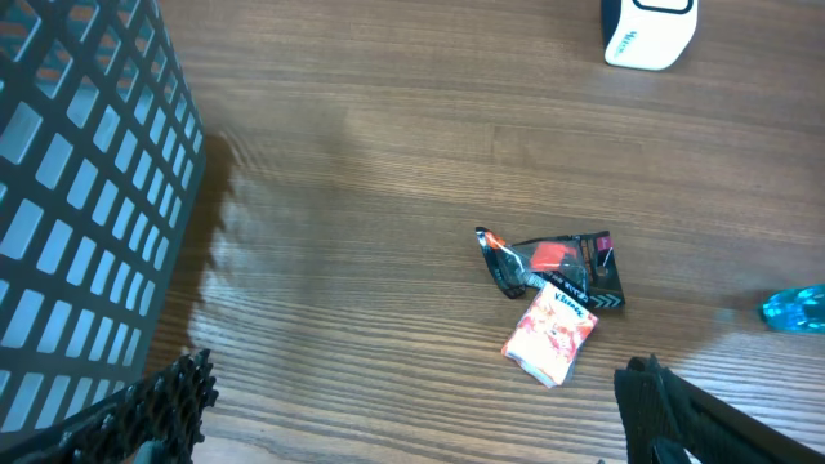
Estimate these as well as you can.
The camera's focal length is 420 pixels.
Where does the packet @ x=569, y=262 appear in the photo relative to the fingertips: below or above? Above
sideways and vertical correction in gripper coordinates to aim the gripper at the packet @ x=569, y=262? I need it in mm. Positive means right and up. [142, -120]
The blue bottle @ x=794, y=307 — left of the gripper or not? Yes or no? No
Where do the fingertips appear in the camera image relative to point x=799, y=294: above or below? Below
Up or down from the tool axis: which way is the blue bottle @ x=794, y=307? down
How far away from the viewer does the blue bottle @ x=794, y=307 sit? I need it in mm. 370
